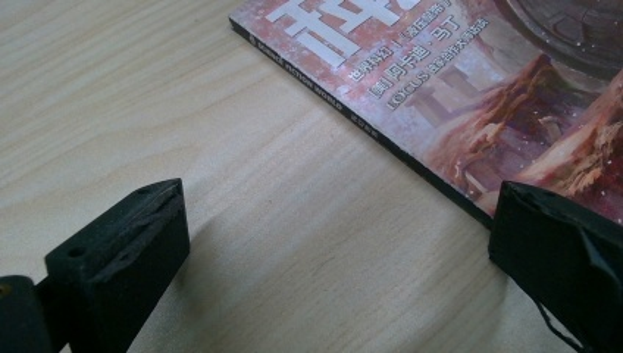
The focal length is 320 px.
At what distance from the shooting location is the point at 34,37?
145 millimetres

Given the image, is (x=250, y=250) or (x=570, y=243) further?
(x=250, y=250)

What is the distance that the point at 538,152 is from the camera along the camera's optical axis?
0.107 meters

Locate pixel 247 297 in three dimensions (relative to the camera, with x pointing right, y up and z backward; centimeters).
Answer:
(-1.9, -3.6, -9.4)

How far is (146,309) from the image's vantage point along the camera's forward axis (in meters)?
0.069

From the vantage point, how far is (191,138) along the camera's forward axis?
0.118 m

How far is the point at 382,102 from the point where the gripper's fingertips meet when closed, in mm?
38

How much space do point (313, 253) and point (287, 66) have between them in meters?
0.076

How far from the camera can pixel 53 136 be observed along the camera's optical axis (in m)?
0.120

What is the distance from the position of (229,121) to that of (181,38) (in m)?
0.053

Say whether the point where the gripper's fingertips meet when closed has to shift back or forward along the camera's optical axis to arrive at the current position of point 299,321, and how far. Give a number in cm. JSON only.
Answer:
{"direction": "back", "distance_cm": 2.2}

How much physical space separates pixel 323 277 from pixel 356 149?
0.046 meters

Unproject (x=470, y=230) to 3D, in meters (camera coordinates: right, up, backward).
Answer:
(0.051, -0.017, -0.102)

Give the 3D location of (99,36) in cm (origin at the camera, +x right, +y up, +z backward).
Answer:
(-9.7, 6.4, -14.4)

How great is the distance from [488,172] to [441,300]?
0.144 feet

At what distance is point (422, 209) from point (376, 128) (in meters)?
0.032

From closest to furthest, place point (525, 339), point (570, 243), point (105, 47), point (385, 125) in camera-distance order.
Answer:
point (570, 243) → point (525, 339) → point (385, 125) → point (105, 47)

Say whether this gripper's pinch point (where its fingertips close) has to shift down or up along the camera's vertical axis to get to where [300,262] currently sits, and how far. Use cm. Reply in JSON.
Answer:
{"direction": "down", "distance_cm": 1.9}

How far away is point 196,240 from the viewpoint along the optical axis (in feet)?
0.334

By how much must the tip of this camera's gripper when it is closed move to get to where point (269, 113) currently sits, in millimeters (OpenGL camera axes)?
(-26, 32, -9)

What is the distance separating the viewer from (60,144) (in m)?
0.118

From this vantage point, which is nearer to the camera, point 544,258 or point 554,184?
point 544,258

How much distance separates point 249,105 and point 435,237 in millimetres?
83

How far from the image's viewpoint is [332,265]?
9.8 centimetres

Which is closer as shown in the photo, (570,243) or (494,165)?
(570,243)

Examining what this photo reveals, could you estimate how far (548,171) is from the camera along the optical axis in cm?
10.3

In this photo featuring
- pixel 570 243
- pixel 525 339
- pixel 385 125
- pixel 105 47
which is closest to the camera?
pixel 570 243
